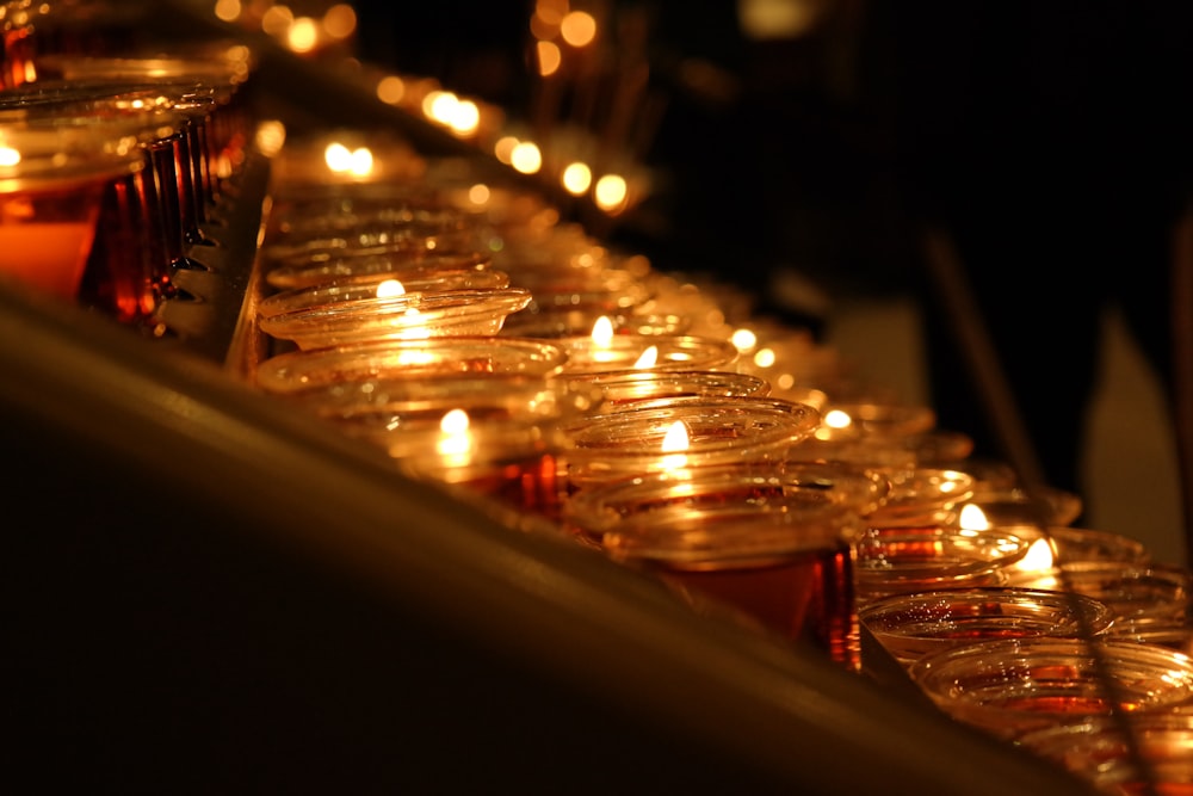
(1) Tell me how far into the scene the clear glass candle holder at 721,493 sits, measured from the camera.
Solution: About 468 mm.
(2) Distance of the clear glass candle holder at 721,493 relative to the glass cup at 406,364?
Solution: About 73 mm.
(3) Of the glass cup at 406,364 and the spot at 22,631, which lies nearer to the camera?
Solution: The spot at 22,631.
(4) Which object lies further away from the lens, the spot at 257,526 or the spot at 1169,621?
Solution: The spot at 1169,621.
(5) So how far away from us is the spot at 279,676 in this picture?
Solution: About 360 mm.
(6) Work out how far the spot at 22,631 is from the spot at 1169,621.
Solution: About 292 mm.
